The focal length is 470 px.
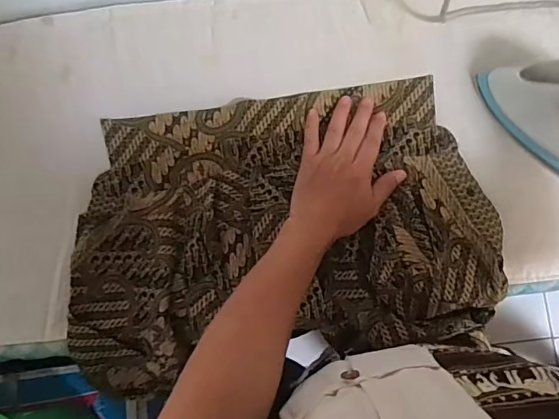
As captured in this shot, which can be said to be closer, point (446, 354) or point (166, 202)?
point (446, 354)

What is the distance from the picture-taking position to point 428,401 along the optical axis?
29.3cm

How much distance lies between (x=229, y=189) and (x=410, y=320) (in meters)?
0.26

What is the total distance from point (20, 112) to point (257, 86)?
28.8cm

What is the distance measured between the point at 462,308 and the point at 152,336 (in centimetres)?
35.3

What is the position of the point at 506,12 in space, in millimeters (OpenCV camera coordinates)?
(276, -239, 561)

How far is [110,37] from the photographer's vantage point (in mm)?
574

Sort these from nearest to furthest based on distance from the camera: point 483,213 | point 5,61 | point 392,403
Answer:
point 392,403 < point 483,213 < point 5,61

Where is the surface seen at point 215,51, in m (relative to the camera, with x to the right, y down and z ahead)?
(-0.080, -0.197, 0.587)

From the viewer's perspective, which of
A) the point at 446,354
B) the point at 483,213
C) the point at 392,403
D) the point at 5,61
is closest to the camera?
the point at 392,403

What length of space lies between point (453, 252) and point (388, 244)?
0.08 meters

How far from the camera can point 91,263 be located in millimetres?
533

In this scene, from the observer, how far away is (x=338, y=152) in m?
0.53

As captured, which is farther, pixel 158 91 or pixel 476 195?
pixel 158 91

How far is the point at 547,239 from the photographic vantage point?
20.59 inches

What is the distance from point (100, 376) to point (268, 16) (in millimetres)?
480

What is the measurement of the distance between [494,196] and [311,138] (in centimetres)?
22.5

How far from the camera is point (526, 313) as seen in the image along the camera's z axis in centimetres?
126.8

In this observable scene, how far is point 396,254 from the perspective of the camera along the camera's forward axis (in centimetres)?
50.7

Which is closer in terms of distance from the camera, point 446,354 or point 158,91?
point 446,354

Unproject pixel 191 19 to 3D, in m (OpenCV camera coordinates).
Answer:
(-0.108, -0.235, 0.584)

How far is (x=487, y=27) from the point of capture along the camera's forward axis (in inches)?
22.16

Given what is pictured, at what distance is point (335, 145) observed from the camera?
0.54m
